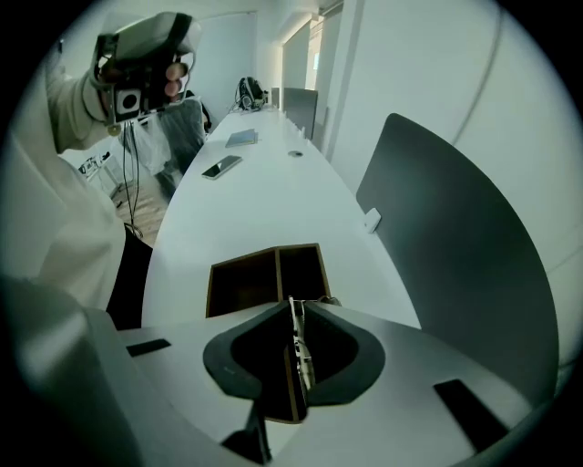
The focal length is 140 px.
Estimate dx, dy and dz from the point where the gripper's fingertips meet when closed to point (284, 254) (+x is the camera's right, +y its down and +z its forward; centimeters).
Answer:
(-0.4, -2.6, 6.8)

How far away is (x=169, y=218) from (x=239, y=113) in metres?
1.437

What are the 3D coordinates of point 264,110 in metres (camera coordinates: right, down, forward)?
(-0.298, -1.280, 1.142)

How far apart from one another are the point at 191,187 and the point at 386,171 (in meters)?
0.575

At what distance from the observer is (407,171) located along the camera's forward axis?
0.638ft

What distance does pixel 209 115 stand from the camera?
1.529m

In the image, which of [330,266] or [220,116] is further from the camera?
[220,116]

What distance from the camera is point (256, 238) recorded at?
304 mm

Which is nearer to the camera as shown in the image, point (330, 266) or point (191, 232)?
point (330, 266)

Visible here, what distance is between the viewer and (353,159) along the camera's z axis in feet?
1.583

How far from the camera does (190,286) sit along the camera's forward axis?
0.764 feet

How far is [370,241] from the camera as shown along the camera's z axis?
0.313 m

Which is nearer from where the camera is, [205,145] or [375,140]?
[375,140]

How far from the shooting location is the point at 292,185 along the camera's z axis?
1.360 feet

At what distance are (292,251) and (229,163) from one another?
19.16 inches

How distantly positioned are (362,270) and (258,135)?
0.825m

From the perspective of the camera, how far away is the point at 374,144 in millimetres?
362

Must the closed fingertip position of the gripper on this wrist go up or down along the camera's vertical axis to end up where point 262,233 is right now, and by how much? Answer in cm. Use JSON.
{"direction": "up", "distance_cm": 5.4}

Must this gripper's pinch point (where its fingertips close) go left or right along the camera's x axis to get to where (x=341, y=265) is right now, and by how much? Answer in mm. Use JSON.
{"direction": "right", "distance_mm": 108}

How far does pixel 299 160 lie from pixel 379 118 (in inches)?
12.59

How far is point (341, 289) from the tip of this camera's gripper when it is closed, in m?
0.183

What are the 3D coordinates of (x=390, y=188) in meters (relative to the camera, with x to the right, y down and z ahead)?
(0.203, -0.094, 0.245)

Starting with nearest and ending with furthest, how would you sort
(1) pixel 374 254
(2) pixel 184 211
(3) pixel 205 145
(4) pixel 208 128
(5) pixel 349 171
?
(1) pixel 374 254 < (2) pixel 184 211 < (5) pixel 349 171 < (3) pixel 205 145 < (4) pixel 208 128

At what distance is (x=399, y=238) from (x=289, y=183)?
336 millimetres

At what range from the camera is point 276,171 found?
0.454m

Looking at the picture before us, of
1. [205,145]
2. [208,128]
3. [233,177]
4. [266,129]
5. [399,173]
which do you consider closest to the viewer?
[399,173]

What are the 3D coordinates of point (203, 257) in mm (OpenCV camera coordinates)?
(-198, 54, 271)
